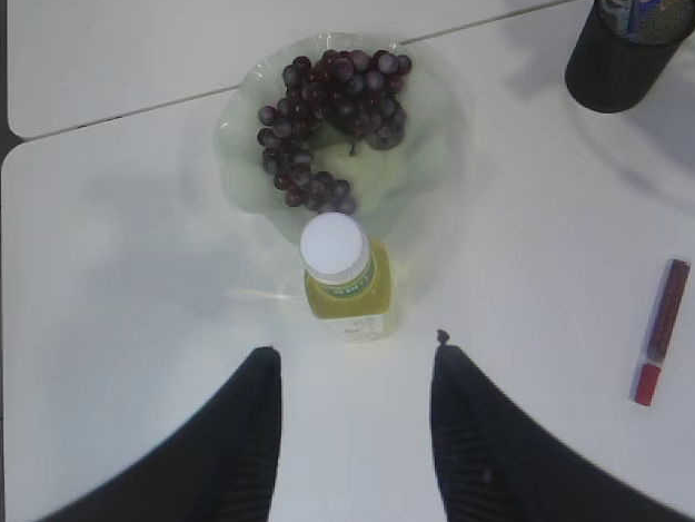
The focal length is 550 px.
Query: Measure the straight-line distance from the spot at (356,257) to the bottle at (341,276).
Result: Approximately 1.5 cm.
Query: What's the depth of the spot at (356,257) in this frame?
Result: Approximately 31.4 cm.
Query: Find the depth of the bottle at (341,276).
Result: Approximately 32.0 cm.
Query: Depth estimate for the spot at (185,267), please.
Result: Approximately 55.0 cm.
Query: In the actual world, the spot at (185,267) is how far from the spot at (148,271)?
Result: Approximately 3.8 cm.
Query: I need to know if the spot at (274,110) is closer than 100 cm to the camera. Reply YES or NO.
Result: YES.
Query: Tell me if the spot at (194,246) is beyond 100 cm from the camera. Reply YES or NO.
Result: NO.
